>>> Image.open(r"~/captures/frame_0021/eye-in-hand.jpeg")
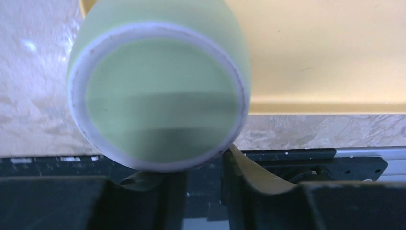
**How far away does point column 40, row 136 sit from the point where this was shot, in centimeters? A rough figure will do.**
19 cm

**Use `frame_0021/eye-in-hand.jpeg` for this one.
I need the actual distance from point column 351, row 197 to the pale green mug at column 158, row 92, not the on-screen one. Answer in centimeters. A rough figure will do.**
6 cm

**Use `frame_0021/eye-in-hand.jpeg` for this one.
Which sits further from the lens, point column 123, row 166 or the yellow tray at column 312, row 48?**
point column 123, row 166

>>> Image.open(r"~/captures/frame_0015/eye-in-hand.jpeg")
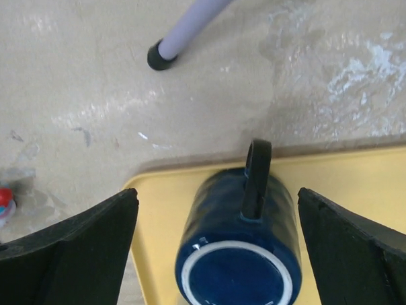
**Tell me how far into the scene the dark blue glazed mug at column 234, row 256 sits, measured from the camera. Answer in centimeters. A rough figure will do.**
17 cm

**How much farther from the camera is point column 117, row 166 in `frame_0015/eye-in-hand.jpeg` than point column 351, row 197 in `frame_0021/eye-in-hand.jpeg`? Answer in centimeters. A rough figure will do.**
24 cm

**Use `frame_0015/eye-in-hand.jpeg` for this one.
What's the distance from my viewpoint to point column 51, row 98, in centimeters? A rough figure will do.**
26 cm

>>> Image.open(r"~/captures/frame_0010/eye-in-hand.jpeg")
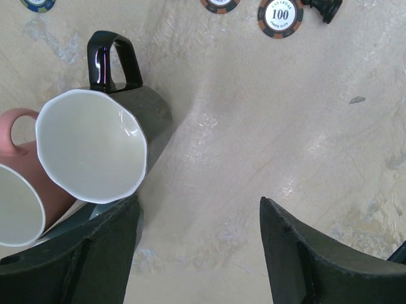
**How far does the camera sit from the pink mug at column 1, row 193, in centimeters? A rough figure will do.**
26 cm

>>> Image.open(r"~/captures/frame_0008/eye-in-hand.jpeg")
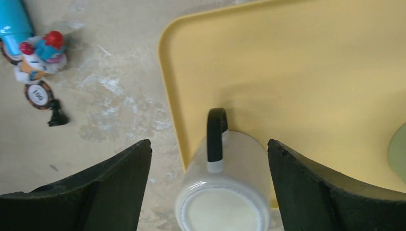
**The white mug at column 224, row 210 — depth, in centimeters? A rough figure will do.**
19 cm

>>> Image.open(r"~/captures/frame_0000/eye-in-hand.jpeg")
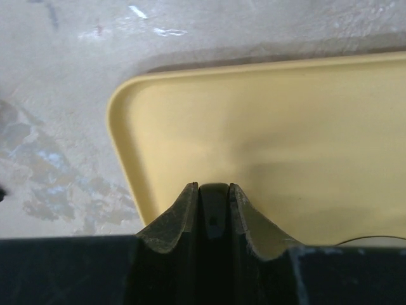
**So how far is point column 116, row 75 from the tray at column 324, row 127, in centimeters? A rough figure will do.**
12 cm

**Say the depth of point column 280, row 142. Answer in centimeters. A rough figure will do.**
16 cm

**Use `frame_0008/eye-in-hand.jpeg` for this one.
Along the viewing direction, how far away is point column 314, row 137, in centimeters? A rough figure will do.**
24 cm

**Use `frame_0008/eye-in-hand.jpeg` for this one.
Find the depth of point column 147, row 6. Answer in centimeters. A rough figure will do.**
23 cm

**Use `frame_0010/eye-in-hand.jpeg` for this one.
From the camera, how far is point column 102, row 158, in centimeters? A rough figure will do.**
21 cm

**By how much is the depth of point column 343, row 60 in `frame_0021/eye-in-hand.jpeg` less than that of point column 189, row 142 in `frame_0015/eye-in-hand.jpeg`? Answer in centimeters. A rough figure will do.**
8 cm

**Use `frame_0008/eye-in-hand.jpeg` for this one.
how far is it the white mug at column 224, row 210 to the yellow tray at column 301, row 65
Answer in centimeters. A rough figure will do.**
15 cm

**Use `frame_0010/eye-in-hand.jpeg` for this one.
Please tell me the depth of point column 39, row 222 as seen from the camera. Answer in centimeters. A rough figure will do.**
26 cm

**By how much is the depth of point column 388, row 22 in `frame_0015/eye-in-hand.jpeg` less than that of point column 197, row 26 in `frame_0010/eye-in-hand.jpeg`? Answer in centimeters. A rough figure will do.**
7 cm

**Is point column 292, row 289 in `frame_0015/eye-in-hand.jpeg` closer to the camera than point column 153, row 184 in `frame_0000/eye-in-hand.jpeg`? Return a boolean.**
true

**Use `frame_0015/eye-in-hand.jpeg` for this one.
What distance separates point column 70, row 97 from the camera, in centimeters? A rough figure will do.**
26 cm

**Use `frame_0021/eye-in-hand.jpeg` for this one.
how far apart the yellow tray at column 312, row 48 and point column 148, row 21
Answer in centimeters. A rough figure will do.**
15 cm

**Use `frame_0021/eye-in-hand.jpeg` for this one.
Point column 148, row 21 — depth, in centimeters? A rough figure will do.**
6 cm

